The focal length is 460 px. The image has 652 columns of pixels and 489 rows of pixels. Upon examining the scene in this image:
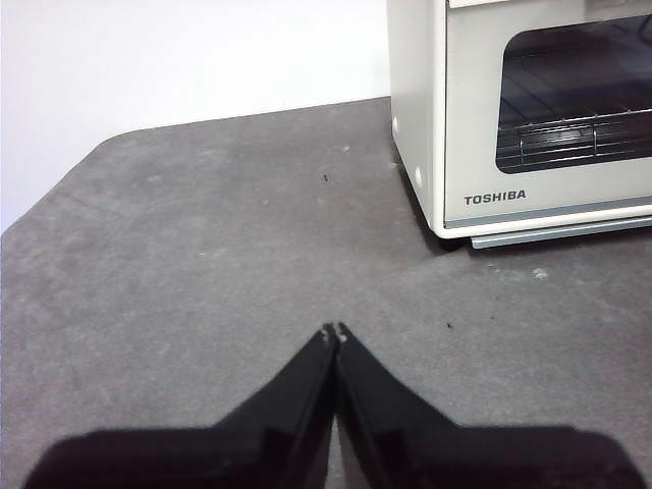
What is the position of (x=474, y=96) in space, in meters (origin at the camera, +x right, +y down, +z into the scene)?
(0.084, -0.089, 0.278)

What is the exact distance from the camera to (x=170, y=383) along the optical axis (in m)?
0.284

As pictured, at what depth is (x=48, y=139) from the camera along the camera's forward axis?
2.358ft

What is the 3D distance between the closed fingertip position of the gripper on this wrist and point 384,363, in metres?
0.161

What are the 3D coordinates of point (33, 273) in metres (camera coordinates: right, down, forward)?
(-0.267, 0.025, 0.413)

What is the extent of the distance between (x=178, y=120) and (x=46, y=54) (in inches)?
7.68

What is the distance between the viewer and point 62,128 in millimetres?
714

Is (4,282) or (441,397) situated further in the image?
(4,282)

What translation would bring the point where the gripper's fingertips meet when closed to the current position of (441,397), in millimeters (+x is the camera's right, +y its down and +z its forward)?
(57, 53, 128)

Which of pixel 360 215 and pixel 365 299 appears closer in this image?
pixel 365 299

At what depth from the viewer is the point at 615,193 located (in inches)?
12.55

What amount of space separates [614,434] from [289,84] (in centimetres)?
62.1

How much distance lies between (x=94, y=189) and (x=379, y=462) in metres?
0.578

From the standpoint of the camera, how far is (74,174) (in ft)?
2.014

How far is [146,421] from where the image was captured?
0.865 feet

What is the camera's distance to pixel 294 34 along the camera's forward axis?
2.186 feet

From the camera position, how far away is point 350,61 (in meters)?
0.693

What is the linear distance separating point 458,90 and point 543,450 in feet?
0.839

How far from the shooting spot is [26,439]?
0.263 meters

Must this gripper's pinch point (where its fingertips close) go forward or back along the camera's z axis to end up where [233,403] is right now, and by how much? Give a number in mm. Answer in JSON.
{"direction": "forward", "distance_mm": 142}

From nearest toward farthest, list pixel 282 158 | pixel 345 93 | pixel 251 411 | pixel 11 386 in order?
1. pixel 251 411
2. pixel 11 386
3. pixel 282 158
4. pixel 345 93

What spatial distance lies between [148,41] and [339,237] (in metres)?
0.469

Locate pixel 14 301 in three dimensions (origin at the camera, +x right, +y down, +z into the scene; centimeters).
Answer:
(-26.1, 4.6, 37.9)

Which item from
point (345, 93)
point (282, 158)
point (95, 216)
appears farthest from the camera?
point (345, 93)

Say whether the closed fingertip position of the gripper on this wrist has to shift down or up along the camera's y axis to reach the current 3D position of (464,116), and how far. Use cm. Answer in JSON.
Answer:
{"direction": "up", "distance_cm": 10.9}

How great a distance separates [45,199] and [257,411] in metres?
0.577

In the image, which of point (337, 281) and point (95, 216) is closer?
point (337, 281)
